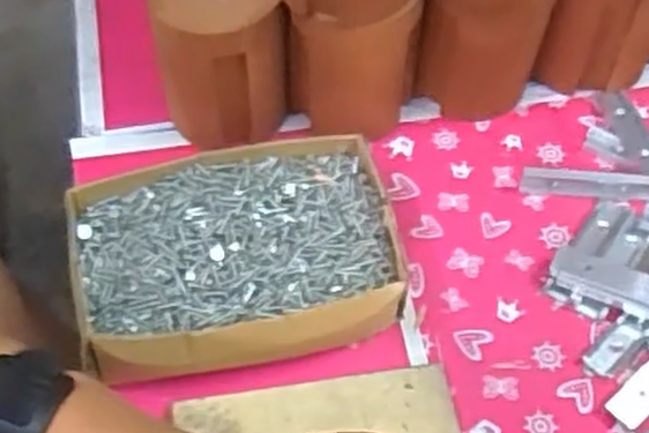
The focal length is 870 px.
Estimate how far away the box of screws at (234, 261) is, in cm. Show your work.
Endpoints: (71, 284), (397, 233)
Real size ≈ 18.3 cm
Size in the image = √((397 − 71)² + (284 − 233)²) = 330 px
Distance from the camera = focal length × real size / size in the image = 870 × 18.3 / 330 = 48.2 cm
